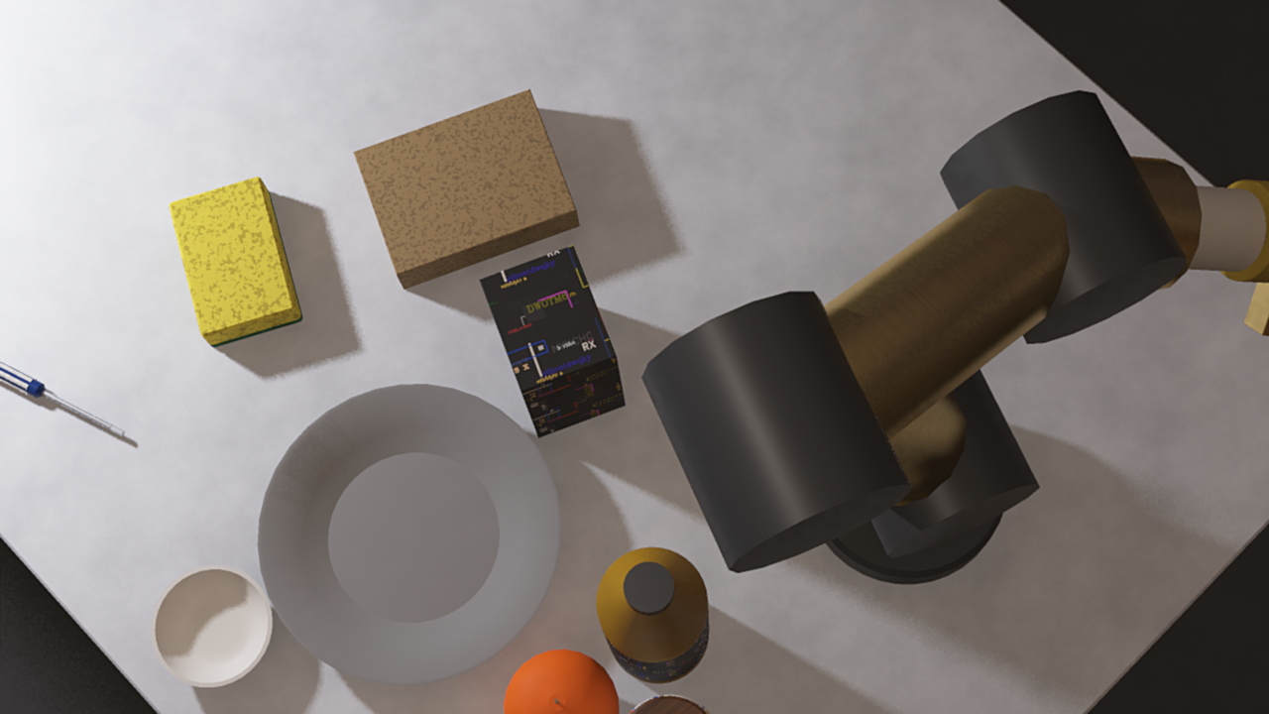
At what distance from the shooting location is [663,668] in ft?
4.07

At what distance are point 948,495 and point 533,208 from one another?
391 millimetres

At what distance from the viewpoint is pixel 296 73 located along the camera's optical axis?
145.3 cm

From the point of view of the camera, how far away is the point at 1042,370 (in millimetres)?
1366

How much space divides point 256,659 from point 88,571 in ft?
0.47

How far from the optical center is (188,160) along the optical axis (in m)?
1.44

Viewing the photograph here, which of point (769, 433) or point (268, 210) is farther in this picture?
point (268, 210)

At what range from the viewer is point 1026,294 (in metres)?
1.07

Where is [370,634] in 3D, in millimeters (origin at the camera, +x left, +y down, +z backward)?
(180, 189, -1326)

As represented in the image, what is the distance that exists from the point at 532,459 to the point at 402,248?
7.00 inches

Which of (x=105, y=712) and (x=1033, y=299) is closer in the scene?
(x=1033, y=299)

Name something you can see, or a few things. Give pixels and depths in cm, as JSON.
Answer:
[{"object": "bowl", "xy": [211, 626], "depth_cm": 133.7}, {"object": "bottle", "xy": [654, 614], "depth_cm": 114.6}]

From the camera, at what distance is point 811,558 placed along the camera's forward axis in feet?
4.38

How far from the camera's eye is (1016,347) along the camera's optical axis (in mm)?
1372

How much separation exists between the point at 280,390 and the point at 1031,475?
0.54 metres

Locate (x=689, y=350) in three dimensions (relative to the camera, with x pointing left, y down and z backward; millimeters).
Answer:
(-28, -3, -980)

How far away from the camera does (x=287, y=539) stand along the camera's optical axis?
52.75 inches

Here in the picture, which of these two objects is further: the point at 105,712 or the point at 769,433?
the point at 105,712
